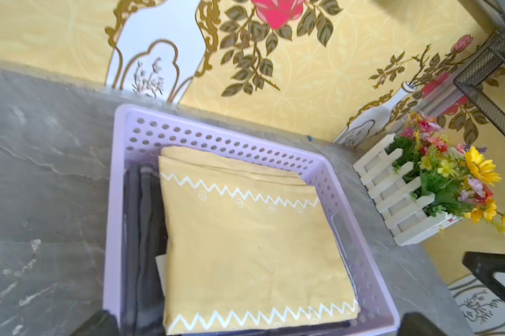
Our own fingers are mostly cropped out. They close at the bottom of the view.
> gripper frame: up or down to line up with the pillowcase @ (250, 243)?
down
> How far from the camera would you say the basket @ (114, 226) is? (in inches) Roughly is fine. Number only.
10
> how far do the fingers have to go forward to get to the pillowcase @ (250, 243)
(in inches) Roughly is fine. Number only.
8
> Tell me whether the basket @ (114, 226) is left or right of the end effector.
left
